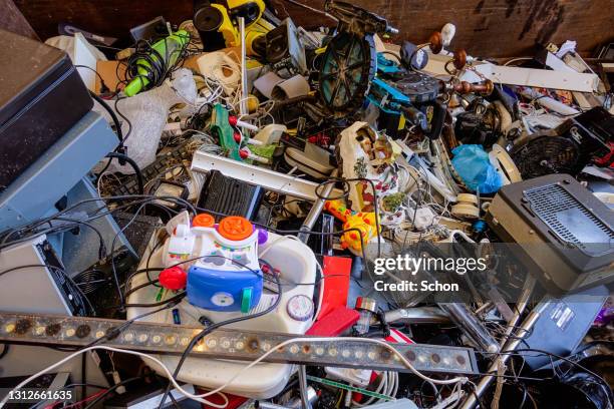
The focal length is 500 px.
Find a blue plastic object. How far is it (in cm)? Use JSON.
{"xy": [224, 289], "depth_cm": 78.9}
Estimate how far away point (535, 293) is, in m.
1.105
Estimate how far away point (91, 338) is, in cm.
81.1
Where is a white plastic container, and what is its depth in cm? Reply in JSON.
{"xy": [274, 321], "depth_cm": 86.8}
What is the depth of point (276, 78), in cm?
150.3
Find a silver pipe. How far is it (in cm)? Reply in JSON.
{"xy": [316, 211], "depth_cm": 116.6}
